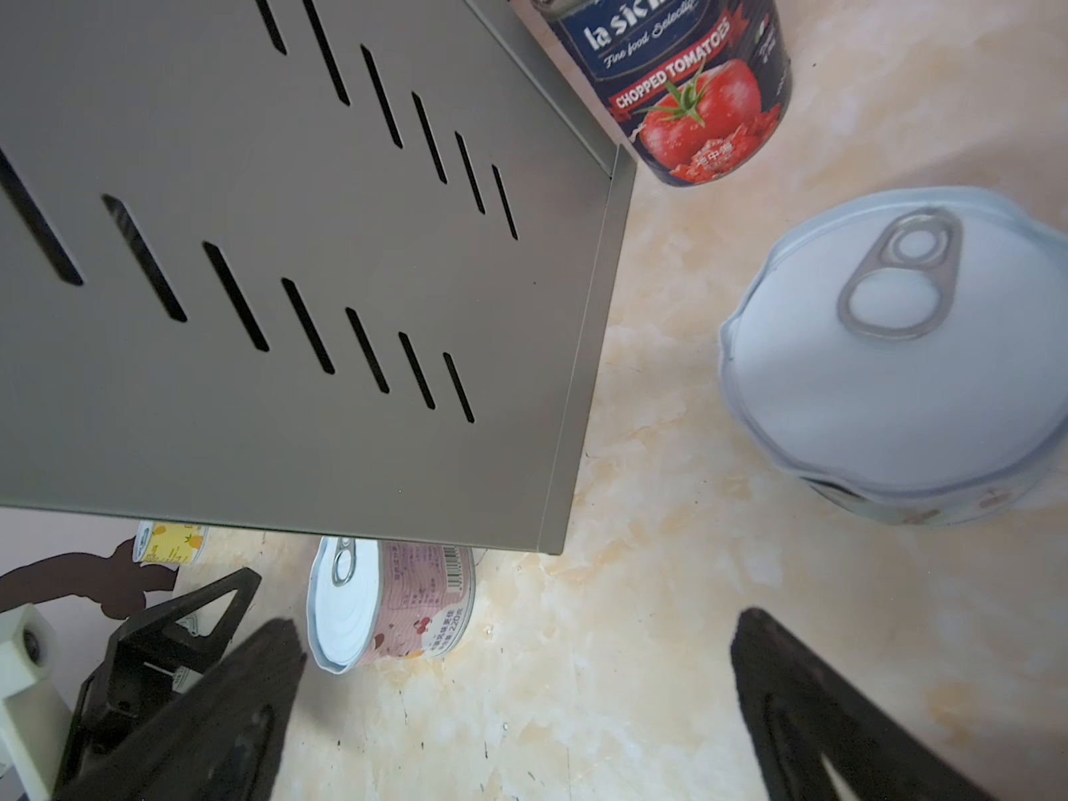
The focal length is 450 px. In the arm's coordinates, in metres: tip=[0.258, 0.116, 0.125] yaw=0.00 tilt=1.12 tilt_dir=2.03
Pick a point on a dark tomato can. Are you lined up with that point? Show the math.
Dark tomato can: pixel (686, 65)
Spot straight below the gripper: (715, 629)
Error right in the image ~ 0.054 m (measured parallel to the ground, though from here the point appears left of the landing spot)
Error up in the image ~ 0.182 m
Image right, in the arm's axes = (cos(yaw), sin(yaw)) = (cos(0.00), sin(0.00)) = (1.000, 0.000)
Image up, in the arm's axes = (-sin(yaw), cos(yaw)) = (0.000, 1.000)
Move = error right * image right + error up * image up = 0.054 * (1.000, 0.000) + 0.182 * (0.000, 1.000) = (0.054, 0.182) m
Target = tip + move = (0.258, 0.116) + (0.054, 0.182) = (0.312, 0.298) m
Distance to move = sqrt(0.054**2 + 0.182**2) = 0.190 m
Lined up (within 0.02 m)? 0.190 >= 0.02, so no
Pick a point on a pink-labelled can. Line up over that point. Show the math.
Pink-labelled can: pixel (392, 593)
Spot straight below the gripper: (715, 629)
Error right in the image ~ -0.133 m
Error up in the image ~ 0.015 m
Image right, in the arm's axes = (cos(yaw), sin(yaw)) = (cos(0.00), sin(0.00)) = (1.000, 0.000)
Image up, in the arm's axes = (-sin(yaw), cos(yaw)) = (0.000, 1.000)
Move = error right * image right + error up * image up = -0.133 * (1.000, 0.000) + 0.015 * (0.000, 1.000) = (-0.133, 0.015) m
Target = tip + move = (0.258, 0.116) + (-0.133, 0.015) = (0.125, 0.131) m
Distance to move = sqrt((-0.133)**2 + 0.015**2) = 0.134 m
Lined up already (within 0.02 m)? 0.134 >= 0.02, so no
